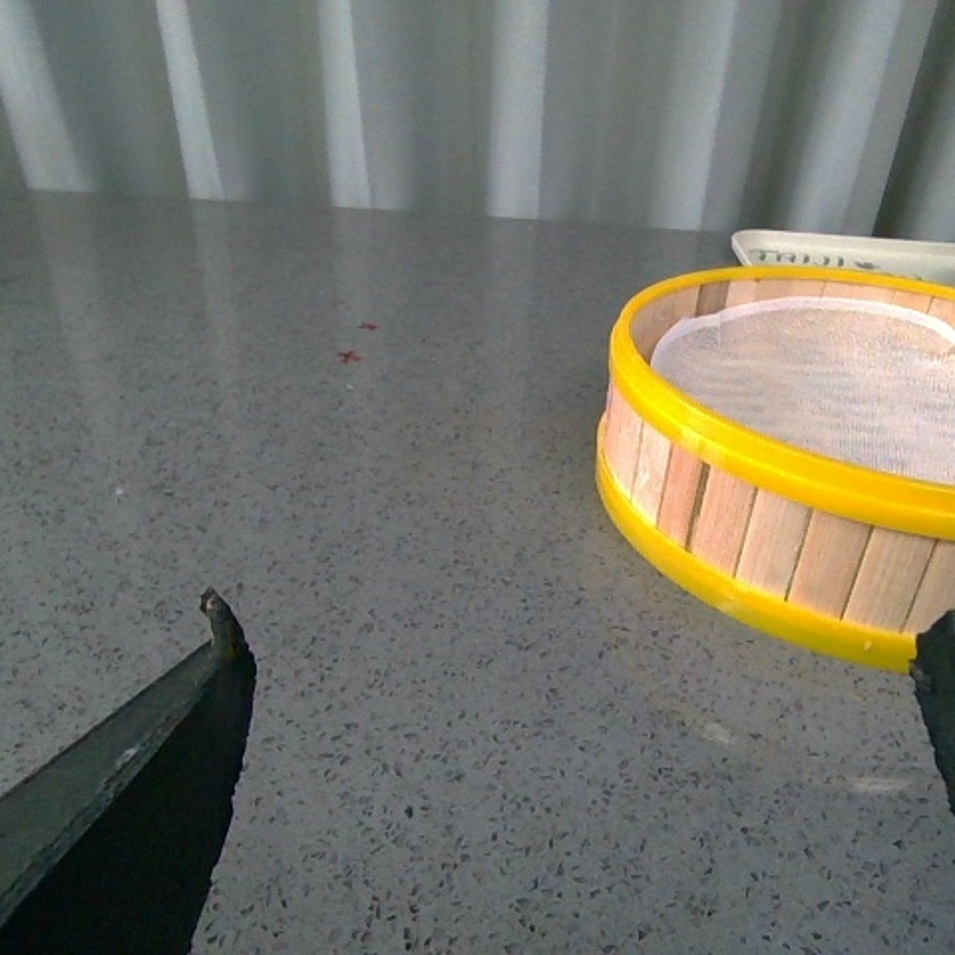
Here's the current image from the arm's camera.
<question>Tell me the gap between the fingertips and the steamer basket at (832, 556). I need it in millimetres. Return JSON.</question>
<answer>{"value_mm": 169}</answer>
